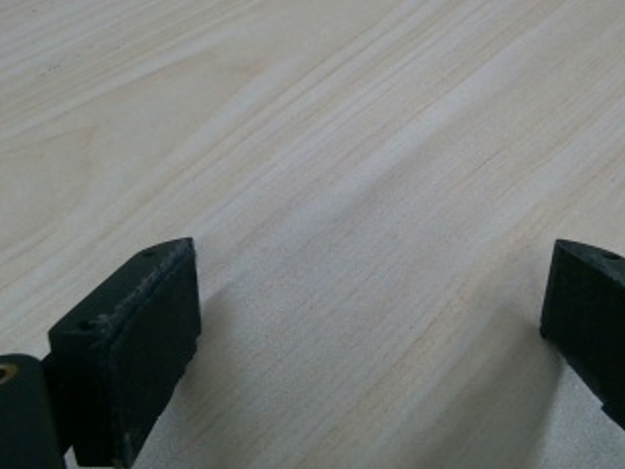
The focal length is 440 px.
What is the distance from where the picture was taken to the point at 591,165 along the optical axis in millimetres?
127

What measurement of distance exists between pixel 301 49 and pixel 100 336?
0.402 ft

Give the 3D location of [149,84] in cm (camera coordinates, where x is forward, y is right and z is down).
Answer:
(14.8, -5.4, -5.0)

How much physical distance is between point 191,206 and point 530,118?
0.107m

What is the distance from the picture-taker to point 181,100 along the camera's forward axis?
0.144 m

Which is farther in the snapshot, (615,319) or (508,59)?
(508,59)

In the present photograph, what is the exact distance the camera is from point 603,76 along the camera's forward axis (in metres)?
0.142

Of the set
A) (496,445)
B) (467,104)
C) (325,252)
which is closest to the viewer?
(496,445)

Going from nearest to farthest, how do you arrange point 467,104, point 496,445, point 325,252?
point 496,445 → point 325,252 → point 467,104

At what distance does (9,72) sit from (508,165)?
16.6 centimetres

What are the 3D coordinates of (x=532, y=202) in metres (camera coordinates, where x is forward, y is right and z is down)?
(0.123, 0.063, -0.009)

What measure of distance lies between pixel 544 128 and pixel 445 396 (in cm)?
8.8

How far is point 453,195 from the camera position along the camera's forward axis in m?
0.125

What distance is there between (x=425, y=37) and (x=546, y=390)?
119 mm

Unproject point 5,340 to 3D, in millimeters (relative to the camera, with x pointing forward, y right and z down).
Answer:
(112, -76, 26)

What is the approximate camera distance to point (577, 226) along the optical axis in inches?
4.68

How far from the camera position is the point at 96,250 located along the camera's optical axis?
0.401 feet

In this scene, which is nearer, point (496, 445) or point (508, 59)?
point (496, 445)

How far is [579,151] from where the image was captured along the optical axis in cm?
13.0

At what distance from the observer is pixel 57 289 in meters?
0.118

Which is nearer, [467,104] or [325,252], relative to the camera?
[325,252]

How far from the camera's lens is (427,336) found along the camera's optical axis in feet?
0.354

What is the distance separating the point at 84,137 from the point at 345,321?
0.099m
